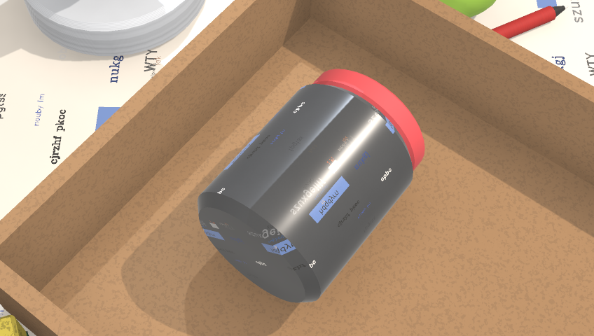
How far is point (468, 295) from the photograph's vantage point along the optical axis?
0.504m

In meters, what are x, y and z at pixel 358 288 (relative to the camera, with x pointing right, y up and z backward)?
(0.037, -0.073, -0.506)

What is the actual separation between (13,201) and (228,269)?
14.7cm

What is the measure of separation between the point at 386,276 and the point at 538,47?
216mm

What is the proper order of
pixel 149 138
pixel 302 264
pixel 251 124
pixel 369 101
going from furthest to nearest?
pixel 251 124 → pixel 149 138 → pixel 369 101 → pixel 302 264

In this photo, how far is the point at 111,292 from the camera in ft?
1.648

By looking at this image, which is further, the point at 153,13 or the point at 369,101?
the point at 153,13

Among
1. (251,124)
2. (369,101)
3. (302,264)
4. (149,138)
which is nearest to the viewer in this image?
(302,264)

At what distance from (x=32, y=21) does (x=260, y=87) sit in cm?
17.8

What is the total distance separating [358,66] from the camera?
590 millimetres

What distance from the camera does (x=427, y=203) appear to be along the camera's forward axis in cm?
53.6

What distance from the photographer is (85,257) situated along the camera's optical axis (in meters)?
0.513

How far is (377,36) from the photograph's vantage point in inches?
22.67

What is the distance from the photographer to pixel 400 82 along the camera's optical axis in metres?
0.584

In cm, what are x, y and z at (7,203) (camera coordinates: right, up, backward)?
(-18.4, -2.3, -53.5)

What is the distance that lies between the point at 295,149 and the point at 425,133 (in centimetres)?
14.1

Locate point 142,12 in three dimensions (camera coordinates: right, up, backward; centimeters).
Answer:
(-10.5, 10.6, -57.1)

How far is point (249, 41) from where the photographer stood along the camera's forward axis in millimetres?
551

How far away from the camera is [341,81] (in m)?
0.483

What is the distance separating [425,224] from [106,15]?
0.255m

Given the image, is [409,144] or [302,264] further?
[409,144]

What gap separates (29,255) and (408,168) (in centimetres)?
21.8
